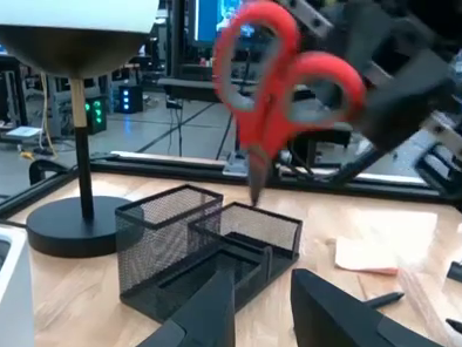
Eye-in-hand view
[request] remaining TCP advance to the organizer seen at (197,239) in millimeters? A rough figure will do. Just the number.
[reply] 295
[request] For the scissors seen at (286,81), give the up-or-down offset from the gripper's boresight in the wrist image. (in millimeters) A rough figure will do.
[reply] up: 53
[request] How much further along its pointing direction must the tool tip go to reach the level of the scissors seen at (286,81) in millimeters? A rough figure will do. Just the number.
[reply] 83
